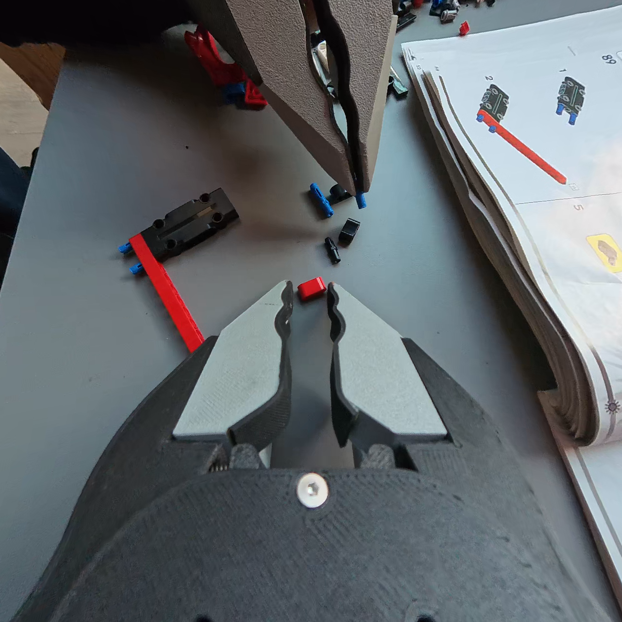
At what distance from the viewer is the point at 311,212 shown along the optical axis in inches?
6.60

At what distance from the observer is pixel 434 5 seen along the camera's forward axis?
20.1 cm

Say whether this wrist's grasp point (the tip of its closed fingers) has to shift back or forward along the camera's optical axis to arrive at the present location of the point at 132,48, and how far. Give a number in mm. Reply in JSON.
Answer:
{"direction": "forward", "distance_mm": 53}

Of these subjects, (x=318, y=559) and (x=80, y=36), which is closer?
(x=318, y=559)

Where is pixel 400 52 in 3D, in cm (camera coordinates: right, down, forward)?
(6.8, -19.5, 19.8)

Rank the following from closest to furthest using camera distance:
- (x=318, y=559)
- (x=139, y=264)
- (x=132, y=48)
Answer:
1. (x=318, y=559)
2. (x=139, y=264)
3. (x=132, y=48)

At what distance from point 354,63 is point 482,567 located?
6.13 inches

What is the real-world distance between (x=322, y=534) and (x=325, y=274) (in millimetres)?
129

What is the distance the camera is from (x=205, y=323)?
0.152 metres

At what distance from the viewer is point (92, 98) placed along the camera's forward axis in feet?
0.635

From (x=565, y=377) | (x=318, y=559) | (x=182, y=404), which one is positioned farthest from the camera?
(x=565, y=377)

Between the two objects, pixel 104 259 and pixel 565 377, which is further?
pixel 104 259

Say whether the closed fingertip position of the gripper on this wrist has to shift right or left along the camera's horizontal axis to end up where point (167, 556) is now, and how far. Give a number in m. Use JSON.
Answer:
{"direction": "left", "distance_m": 0.023}

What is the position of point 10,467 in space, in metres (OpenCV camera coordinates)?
(-0.157, 0.082, 0.136)

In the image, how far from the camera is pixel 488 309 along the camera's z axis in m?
0.150

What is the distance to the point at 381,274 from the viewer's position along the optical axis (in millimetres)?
157

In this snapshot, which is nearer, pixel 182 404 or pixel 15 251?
pixel 182 404

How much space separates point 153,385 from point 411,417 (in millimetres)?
138

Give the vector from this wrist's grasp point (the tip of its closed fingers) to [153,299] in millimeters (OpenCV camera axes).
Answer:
(-94, 7, 4)

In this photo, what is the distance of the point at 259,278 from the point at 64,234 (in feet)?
0.431

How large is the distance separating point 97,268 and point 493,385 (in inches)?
9.50

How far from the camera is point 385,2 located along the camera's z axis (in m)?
0.098

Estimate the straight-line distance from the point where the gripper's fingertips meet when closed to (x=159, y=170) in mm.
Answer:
134

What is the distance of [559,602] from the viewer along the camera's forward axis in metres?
0.039

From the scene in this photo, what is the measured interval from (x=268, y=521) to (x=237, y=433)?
0.022m

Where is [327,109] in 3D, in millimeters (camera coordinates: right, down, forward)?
(7, -88, 114)

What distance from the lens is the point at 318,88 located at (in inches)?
4.34
